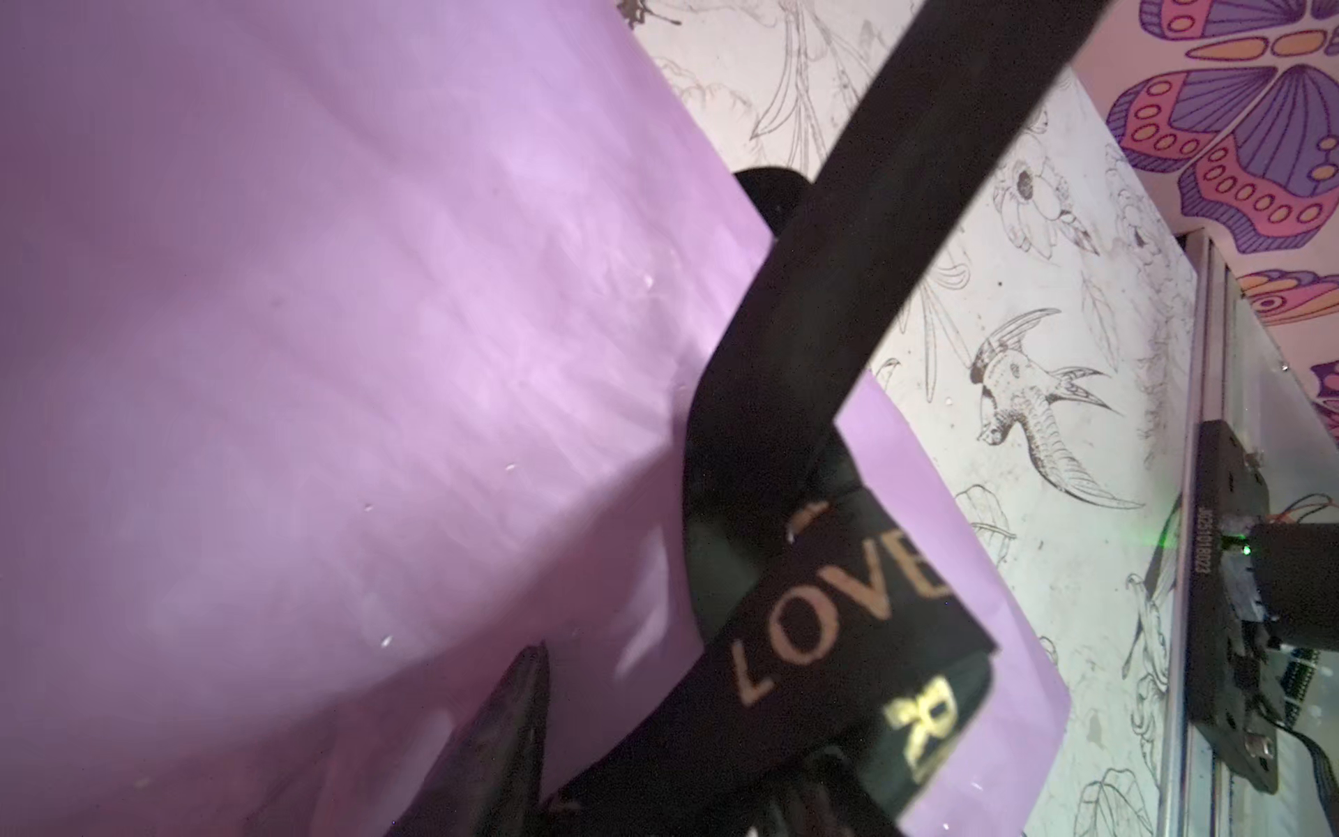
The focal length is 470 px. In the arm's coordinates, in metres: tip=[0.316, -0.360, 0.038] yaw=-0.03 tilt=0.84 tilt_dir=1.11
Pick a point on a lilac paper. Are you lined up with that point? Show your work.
Lilac paper: at (383, 242)
Spot straight below the gripper: (634, 678)
Offset right in the image ≈ -0.053 m
Offset up in the image ≈ 0.073 m
Image right, in the arm's axes = (cos(yaw), sin(yaw)) = (cos(-0.03), sin(-0.03)) = (1.000, -0.030)
Image up, in the arm's axes = (-sin(yaw), cos(yaw)) = (0.030, 1.000)
Move = offset right × image right + offset up × image up = -0.053 × (1.000, -0.030) + 0.073 × (0.030, 1.000) = (-0.051, 0.075) m
Goal = tip + move = (0.316, -0.360) + (-0.051, 0.075) = (0.265, -0.285) m
Length of the move = √((-0.051)² + 0.075²) = 0.091 m
Lined up (within 0.02 m)? 0.091 ≥ 0.02, so no
